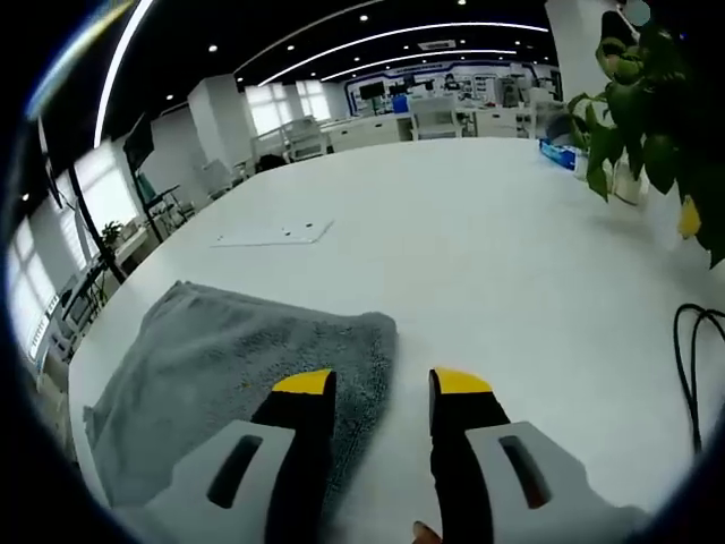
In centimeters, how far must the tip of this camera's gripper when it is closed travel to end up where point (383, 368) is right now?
1.9

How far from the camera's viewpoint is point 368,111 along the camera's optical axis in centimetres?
498.1

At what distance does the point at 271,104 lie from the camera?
4.616 m

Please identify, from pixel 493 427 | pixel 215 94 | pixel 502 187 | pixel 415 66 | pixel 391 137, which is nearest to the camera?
pixel 493 427

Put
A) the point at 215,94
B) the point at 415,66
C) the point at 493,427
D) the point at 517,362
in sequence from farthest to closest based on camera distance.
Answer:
the point at 415,66, the point at 215,94, the point at 517,362, the point at 493,427

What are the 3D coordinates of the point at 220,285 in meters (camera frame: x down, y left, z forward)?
(0.028, 0.207, 0.274)

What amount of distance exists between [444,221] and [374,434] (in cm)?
23.4

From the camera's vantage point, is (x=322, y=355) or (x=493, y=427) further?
(x=322, y=355)

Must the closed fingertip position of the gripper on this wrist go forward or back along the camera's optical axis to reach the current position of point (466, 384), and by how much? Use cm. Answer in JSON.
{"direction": "back", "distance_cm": 4.2}

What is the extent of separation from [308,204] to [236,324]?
0.913ft

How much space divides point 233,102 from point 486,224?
5140 mm

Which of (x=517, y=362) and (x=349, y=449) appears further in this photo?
(x=517, y=362)

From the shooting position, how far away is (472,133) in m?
2.034

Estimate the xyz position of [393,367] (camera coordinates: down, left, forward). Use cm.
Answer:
(6.6, -1.2, 14.4)

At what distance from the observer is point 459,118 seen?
2.016 meters

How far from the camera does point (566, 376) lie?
102 millimetres

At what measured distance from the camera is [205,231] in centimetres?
49.9

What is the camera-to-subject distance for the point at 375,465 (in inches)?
3.76

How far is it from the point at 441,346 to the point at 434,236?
13.6 centimetres

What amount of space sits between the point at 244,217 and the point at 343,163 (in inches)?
12.65

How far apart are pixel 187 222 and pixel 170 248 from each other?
0.803 feet

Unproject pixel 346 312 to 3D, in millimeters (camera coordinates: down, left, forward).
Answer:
(39, 24, 193)

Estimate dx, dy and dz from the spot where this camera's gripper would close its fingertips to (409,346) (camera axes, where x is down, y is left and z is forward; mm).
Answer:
(0, -12, 28)

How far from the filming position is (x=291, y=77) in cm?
482.9

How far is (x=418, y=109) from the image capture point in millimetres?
2071

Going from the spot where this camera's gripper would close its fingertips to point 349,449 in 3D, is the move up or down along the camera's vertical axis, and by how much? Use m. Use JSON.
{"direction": "down", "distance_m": 0.046}

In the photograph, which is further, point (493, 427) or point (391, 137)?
point (391, 137)
